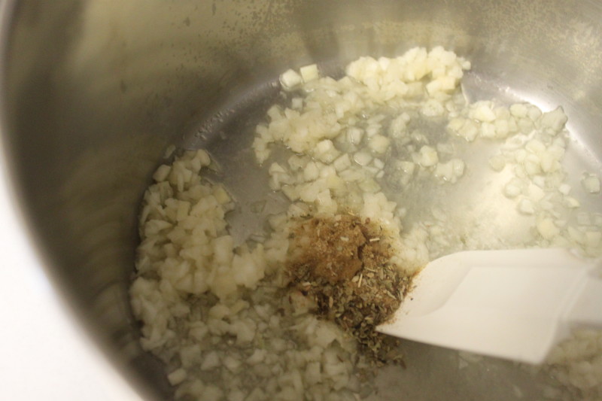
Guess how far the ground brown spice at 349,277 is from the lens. 10.6 inches
